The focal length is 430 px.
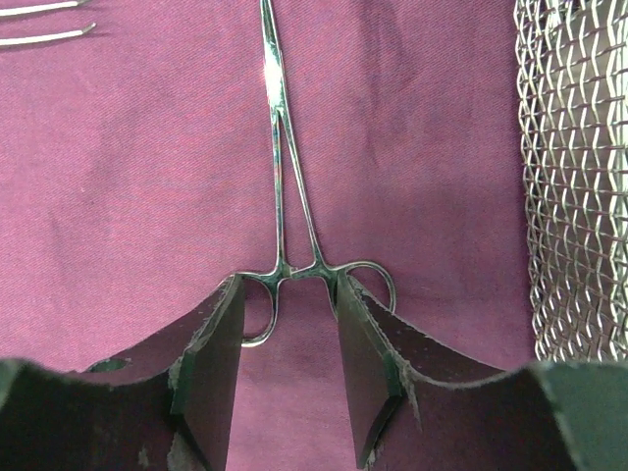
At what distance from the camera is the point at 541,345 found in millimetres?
148

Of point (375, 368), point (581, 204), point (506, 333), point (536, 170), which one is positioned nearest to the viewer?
point (375, 368)

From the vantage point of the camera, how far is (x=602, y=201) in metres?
0.097

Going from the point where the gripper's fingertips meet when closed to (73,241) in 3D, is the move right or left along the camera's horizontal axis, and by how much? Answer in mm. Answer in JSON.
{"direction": "left", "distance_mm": 77}

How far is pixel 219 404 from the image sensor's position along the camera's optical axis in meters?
0.092

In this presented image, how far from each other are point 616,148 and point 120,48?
0.141m

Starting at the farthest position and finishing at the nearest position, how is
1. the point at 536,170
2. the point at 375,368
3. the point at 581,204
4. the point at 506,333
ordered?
the point at 506,333 > the point at 536,170 > the point at 581,204 > the point at 375,368

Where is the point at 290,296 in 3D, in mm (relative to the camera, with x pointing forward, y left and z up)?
(153, 8, -22)

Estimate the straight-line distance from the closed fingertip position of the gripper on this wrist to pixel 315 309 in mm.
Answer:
14

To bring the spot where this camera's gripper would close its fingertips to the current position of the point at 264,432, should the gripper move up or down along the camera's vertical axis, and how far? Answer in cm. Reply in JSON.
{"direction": "down", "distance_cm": 5.9}

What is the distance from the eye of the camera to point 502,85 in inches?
5.59

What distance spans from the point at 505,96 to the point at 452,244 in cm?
5.2

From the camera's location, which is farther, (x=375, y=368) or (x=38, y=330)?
(x=38, y=330)

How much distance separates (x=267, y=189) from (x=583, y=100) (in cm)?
9.2

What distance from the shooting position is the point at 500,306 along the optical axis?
15.5 cm

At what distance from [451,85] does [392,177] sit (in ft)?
0.115

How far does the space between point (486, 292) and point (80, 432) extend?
0.142 meters

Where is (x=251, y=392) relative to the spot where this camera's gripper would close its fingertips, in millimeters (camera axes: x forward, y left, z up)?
(10, 15, -42)

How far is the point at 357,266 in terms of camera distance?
15.0 centimetres

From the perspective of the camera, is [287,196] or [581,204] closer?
[581,204]

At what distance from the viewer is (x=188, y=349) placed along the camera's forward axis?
81mm

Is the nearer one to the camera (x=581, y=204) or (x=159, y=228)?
(x=581, y=204)

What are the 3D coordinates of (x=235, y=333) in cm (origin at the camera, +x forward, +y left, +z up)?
(11.8, 2.2, -2.7)

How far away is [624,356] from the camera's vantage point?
0.313 feet

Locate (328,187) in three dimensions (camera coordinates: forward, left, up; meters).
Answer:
(0.146, -0.005, 0.016)

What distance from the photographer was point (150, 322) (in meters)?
0.153

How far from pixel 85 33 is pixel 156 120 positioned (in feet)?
0.116
